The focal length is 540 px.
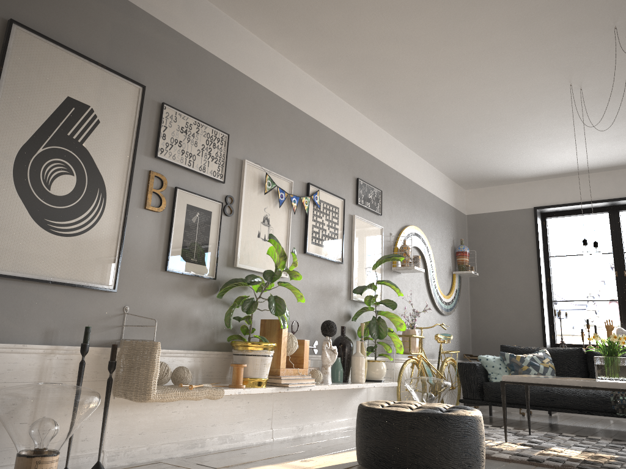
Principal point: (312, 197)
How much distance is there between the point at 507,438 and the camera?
4116 millimetres

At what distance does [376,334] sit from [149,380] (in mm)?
2428

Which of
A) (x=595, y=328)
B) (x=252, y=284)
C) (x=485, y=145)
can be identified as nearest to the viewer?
(x=252, y=284)

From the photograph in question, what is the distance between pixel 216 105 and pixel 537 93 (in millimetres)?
2999

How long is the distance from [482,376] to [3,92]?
506 cm

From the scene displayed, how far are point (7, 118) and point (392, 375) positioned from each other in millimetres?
4238

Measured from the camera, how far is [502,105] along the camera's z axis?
206 inches

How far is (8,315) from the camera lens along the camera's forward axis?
2.49 meters

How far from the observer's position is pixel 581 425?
569cm

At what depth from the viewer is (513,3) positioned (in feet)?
12.3

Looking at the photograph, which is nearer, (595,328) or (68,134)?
(68,134)

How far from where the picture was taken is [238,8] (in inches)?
155

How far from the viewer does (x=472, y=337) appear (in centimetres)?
735

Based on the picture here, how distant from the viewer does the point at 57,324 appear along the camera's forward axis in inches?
105

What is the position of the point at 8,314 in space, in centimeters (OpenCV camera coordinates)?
(-140, 54, 249)

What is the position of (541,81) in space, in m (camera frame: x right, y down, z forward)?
(2.02, -1.02, 4.76)

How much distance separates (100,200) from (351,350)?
2491 millimetres

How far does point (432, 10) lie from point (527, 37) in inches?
33.2

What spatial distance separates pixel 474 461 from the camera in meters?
2.86

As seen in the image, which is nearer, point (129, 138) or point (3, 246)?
point (3, 246)

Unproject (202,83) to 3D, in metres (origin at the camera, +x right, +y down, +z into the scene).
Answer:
(-0.76, -0.78, 3.72)

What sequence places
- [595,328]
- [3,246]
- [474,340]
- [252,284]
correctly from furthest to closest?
1. [474,340]
2. [595,328]
3. [252,284]
4. [3,246]

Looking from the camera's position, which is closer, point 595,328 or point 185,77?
point 185,77
